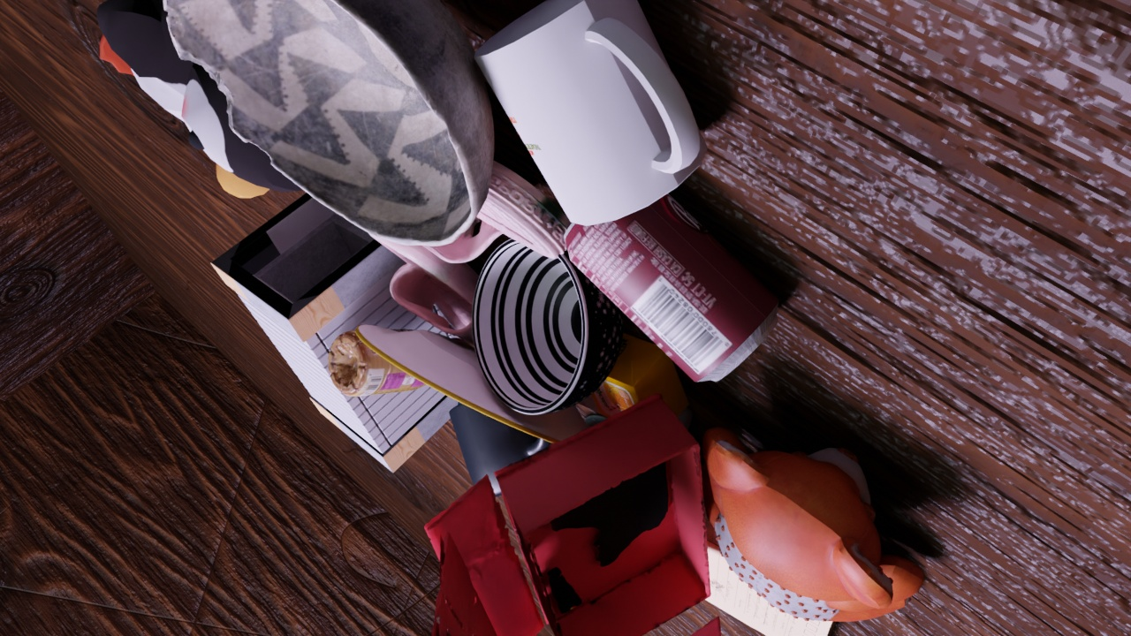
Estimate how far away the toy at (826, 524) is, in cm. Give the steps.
Opposite edges: (718, 427), (834, 621)
Physical size ~ 14.5 cm
Apparent size = sqrt((834 - 718)**2 + (621 - 427)**2) = 226 px
Focal length ~ 810 px
Depth = focal length * physical size / apparent size = 810 * 14.5 / 226 = 52.0 cm
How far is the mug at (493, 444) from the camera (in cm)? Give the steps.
Opposite edges: (470, 480), (549, 442)
Physical size ~ 8.5 cm
Apparent size = sqrt((549 - 470)**2 + (480 - 442)**2) = 88 px
Depth = focal length * physical size / apparent size = 810 * 8.5 / 88 = 78.2 cm
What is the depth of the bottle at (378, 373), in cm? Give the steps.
Opposite edges: (340, 334), (414, 389)
Physical size ~ 8.9 cm
Apparent size = sqrt((414 - 340)**2 + (389 - 334)**2) = 92 px
Depth = focal length * physical size / apparent size = 810 * 8.9 / 92 = 78.4 cm
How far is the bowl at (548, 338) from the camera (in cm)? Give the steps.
Opposite edges: (519, 242), (520, 414)
Physical size ~ 11.9 cm
Apparent size = sqrt((520 - 519)**2 + (414 - 242)**2) = 172 px
Depth = focal length * physical size / apparent size = 810 * 11.9 / 172 = 56.0 cm
